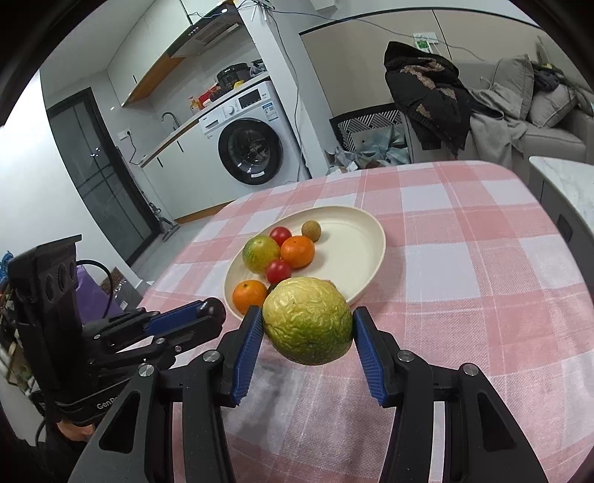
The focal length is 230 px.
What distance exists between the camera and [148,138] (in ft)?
6.049

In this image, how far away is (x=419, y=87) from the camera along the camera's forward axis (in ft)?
2.139

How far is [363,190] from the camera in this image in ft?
1.235

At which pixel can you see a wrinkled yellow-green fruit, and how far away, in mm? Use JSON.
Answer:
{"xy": [307, 325], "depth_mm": 102}

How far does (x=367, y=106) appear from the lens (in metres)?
1.394

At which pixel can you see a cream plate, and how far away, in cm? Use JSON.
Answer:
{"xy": [366, 242], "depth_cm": 26.1}

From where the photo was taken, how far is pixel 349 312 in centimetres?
11.6

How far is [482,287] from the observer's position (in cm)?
16.4

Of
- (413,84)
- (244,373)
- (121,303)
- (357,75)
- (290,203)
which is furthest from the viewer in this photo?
(357,75)

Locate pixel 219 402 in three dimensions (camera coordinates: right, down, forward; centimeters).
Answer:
(-3.0, 4.9, 6.1)

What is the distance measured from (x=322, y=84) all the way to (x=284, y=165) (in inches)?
30.56

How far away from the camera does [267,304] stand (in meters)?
0.112

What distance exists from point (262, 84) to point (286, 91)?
152 mm

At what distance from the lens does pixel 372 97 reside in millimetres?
1327

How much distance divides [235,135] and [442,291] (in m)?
1.521

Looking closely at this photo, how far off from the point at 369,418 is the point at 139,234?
2614 millimetres

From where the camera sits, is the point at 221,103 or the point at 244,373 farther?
the point at 221,103

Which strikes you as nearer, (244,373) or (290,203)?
(244,373)

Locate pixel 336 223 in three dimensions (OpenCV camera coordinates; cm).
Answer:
(3.9, -4.7, 30.7)
